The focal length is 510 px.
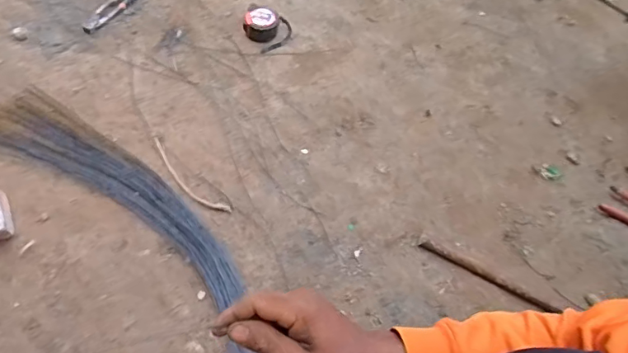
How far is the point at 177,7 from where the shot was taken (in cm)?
115.2

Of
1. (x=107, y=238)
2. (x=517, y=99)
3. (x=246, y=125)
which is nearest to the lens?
(x=107, y=238)

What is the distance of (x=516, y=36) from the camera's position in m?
1.17

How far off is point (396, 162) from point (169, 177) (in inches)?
16.04

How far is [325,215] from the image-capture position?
860mm

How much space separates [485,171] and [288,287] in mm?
430

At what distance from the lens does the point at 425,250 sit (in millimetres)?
846

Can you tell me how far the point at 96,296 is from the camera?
29.65 inches

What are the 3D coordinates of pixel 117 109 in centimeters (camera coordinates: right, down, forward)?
(-38.3, -13.1, 97.5)

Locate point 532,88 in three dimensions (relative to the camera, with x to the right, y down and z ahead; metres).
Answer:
(0.459, -0.185, 1.090)

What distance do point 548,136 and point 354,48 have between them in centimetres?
43.4

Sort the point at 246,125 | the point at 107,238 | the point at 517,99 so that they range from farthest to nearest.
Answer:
the point at 517,99 > the point at 246,125 > the point at 107,238

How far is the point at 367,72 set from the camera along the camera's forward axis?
3.545 feet

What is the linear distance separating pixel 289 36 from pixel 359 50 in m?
0.16

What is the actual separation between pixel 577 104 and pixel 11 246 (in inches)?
42.98

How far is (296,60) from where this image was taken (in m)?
1.09

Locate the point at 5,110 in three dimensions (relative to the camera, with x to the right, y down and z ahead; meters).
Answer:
(-0.585, -0.124, 0.939)

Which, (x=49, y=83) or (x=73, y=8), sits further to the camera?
(x=73, y=8)

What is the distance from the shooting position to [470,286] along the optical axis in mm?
816

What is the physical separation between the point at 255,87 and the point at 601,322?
0.76m

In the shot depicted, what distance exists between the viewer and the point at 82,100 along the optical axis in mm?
974

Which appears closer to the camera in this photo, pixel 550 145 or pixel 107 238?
pixel 107 238

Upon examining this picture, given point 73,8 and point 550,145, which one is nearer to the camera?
point 550,145
